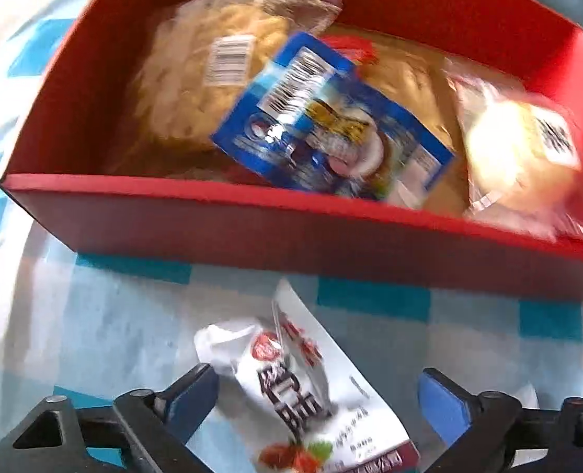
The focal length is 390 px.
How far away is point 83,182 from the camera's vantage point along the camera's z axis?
10.2cm

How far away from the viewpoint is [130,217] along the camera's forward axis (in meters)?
0.119

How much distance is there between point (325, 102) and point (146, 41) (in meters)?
0.097

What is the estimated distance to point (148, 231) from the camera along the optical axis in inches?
5.16

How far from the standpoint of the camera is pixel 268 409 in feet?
0.433

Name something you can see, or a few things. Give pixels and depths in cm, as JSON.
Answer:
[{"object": "wrapped bun", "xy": [515, 151], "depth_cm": 15.5}, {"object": "blue packet", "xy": [332, 125], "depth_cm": 14.8}, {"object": "red box", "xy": [270, 224], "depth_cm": 12.0}, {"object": "white packet", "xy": [301, 402], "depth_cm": 13.0}]

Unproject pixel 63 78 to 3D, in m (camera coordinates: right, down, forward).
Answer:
(-0.087, -0.062, 0.121)

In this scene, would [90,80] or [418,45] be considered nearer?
[90,80]

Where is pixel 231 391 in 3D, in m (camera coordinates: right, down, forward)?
(-0.024, 0.058, 0.139)

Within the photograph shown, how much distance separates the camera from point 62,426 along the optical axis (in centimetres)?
7.1

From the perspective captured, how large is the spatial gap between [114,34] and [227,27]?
0.174 ft

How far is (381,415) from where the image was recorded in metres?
0.125

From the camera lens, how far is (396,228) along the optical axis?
114 mm

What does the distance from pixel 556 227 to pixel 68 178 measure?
8.06 inches

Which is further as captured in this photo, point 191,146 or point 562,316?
point 562,316

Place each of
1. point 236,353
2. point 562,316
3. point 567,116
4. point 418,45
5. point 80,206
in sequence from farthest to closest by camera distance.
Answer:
point 418,45 → point 562,316 → point 567,116 → point 236,353 → point 80,206

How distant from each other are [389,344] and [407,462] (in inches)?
2.32

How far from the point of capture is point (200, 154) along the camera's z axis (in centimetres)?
15.3
